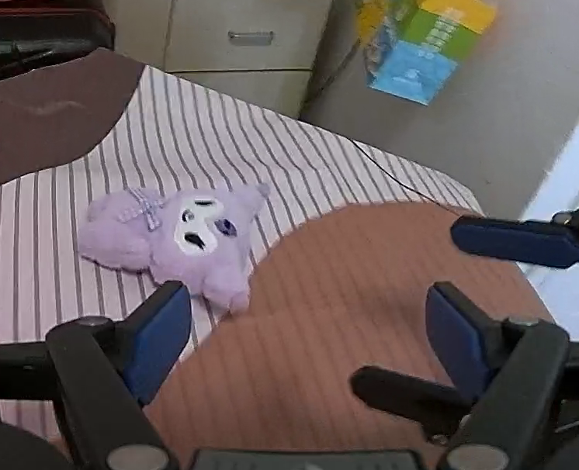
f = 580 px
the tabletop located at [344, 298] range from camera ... 371 mm
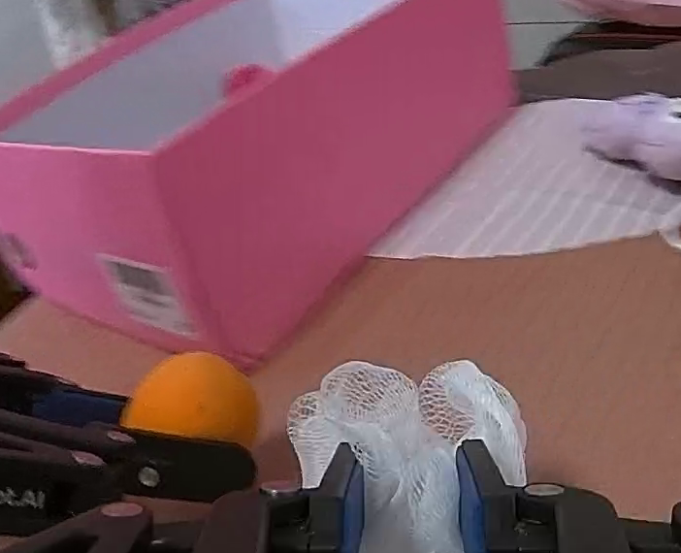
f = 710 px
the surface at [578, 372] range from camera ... 260 mm
